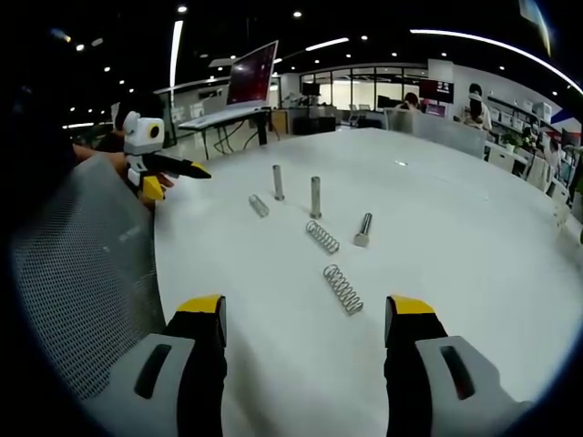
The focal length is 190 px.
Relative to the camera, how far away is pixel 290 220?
26.8 centimetres

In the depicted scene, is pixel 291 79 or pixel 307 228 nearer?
pixel 307 228

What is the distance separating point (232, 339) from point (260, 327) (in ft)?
0.087

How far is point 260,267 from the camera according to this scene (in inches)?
7.74

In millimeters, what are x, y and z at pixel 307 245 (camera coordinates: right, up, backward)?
(9, -36, -223)

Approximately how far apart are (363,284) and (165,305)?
20.3 cm

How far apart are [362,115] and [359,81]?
1.468 m

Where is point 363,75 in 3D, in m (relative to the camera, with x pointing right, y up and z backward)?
(1.926, 4.236, -4.510)

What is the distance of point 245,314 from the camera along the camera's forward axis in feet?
0.486

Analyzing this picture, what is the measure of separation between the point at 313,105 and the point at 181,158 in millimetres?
5582

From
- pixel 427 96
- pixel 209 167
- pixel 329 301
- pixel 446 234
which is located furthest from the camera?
pixel 427 96

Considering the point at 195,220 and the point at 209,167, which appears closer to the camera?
the point at 195,220

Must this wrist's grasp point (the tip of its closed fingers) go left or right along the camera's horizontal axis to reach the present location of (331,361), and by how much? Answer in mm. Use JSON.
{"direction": "right", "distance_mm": 19}

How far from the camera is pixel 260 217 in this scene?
0.281 metres

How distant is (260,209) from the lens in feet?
0.937

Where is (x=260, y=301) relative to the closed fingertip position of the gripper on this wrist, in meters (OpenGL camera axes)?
(-0.040, -0.017, -0.035)

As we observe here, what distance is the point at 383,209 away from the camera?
0.279m

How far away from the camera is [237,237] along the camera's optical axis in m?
0.242

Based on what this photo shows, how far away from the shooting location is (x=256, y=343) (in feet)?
0.408

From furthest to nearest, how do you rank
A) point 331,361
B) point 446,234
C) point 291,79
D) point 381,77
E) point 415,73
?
point 291,79 → point 381,77 → point 415,73 → point 446,234 → point 331,361

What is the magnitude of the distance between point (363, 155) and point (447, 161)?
0.348 m

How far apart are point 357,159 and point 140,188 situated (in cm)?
50.1

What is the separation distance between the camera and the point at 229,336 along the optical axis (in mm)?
129

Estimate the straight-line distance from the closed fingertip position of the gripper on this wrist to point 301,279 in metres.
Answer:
0.056

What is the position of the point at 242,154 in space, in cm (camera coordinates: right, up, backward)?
(-19.4, 20.7, -62.2)

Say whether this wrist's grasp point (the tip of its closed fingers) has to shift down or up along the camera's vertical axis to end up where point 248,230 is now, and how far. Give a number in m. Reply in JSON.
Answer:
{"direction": "up", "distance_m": 0.040}

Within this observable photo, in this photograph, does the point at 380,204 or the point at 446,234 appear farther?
the point at 380,204
